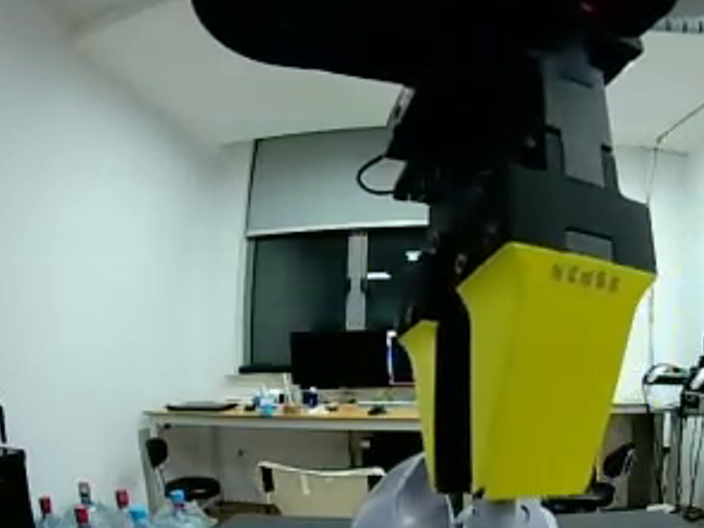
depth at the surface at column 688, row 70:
2.07 metres
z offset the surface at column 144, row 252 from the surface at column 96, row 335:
0.45 metres
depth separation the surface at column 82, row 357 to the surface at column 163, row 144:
0.75 metres
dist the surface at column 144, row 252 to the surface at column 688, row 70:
3.07 metres
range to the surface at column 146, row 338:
2.72 metres
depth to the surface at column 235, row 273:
3.43 metres
